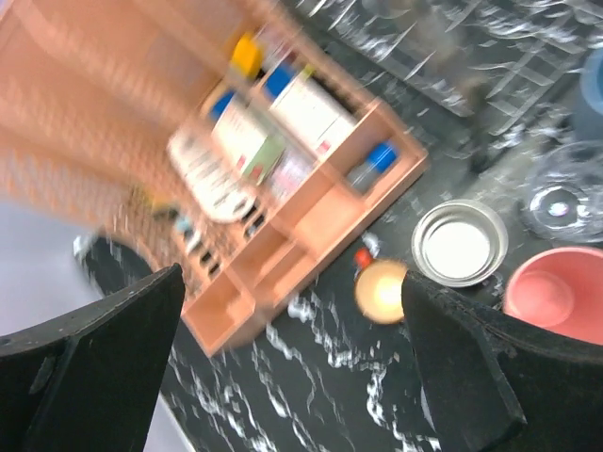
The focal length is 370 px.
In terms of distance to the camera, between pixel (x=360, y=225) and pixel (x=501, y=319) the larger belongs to pixel (x=360, y=225).
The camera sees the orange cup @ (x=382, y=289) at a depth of 39 centimetres.
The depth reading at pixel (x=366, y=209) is 42 centimetres.
